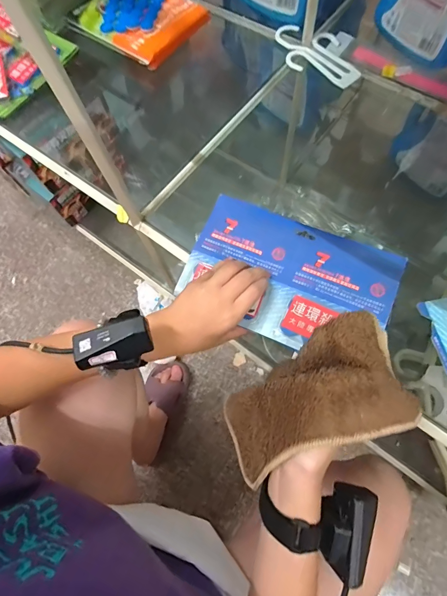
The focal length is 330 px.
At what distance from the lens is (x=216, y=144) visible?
47.8 cm

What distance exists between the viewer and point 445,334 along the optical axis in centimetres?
35.4

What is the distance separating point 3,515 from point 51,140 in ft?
2.224

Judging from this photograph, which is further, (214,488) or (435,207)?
(435,207)

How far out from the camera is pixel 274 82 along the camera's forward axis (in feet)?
1.678

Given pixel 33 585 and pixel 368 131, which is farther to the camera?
pixel 368 131

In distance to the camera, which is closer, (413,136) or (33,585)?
(33,585)

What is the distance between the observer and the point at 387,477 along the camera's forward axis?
0.475 m

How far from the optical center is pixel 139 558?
279mm

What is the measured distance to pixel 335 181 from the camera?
100.0 cm

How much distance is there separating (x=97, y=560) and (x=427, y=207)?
985 mm

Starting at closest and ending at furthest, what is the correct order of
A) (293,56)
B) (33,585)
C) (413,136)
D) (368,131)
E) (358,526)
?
(33,585) → (358,526) → (293,56) → (413,136) → (368,131)

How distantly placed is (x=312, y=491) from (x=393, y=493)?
0.933ft

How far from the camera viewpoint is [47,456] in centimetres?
37.3

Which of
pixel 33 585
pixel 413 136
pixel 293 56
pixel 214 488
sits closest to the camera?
pixel 33 585

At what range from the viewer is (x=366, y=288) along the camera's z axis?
0.381 meters

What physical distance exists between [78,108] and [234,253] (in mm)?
216

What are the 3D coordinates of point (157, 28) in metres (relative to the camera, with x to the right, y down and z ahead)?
(-0.105, -0.425, 0.526)

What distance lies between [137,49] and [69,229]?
615mm

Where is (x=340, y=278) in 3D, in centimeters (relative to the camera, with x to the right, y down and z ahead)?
(13.6, -2.2, 38.8)

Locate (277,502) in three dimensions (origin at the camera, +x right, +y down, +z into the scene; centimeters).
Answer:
(4.6, 17.4, 28.4)

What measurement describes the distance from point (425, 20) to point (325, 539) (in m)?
0.642

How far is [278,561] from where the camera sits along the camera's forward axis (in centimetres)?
28.0
